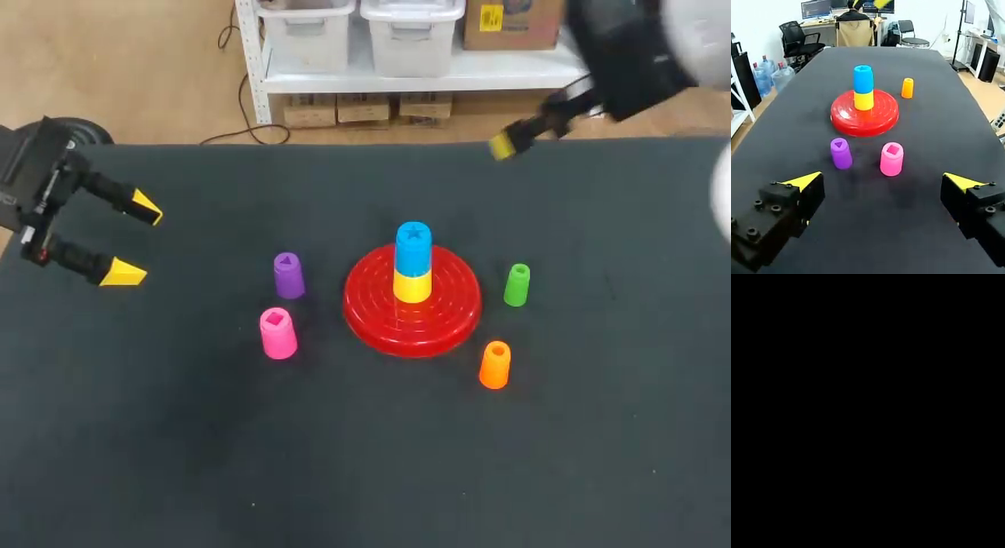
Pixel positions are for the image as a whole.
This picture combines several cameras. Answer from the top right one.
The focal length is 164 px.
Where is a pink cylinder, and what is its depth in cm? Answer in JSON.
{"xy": [891, 159], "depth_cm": 25.8}
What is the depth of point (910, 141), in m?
0.351
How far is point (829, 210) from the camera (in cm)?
22.4
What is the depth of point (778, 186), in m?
0.072
